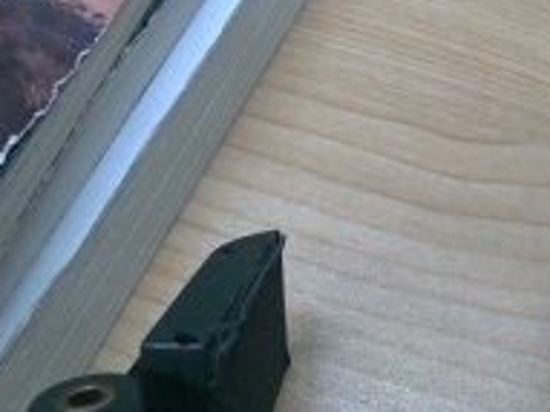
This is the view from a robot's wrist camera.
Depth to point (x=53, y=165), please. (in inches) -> It's 4.1 inches away.
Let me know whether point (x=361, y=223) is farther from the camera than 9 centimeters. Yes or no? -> Yes
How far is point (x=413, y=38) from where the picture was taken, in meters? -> That's 0.146 meters.
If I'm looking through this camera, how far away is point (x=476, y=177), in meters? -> Close to 0.122 meters.
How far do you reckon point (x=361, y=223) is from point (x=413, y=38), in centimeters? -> About 5.2 centimeters apart.
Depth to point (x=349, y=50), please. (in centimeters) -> It's about 14.7 centimeters away.
